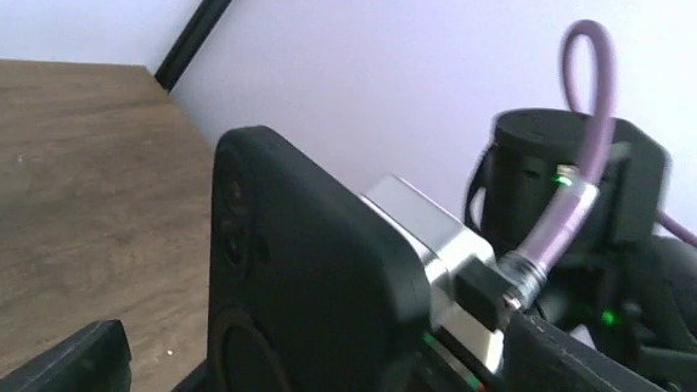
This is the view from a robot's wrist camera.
Input: Camera distance of the phone @ (320, 306)? Answer in meters.
Output: approx. 0.106 m
Input: From the jaws, how far left or right is the phone @ (320, 306)? Answer in meters.
Output: right: 0.001 m
